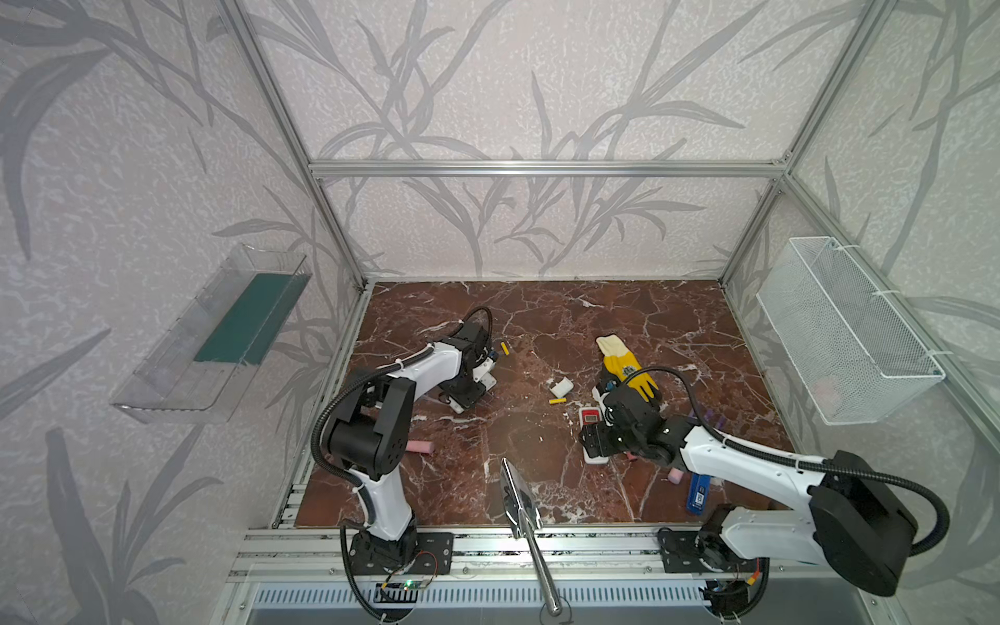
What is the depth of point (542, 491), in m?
0.837
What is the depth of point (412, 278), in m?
1.285
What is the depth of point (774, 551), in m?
0.566
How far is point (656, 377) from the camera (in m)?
1.018
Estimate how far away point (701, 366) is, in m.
1.044
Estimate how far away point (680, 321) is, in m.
1.156
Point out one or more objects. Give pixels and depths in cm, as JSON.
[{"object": "white wire basket", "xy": [833, 351], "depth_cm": 81.8}]
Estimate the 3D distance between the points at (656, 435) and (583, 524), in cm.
30.5
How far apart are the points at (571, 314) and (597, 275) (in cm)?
20.9
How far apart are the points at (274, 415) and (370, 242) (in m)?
0.550
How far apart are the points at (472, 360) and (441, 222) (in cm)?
54.0
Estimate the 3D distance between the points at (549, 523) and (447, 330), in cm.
57.5
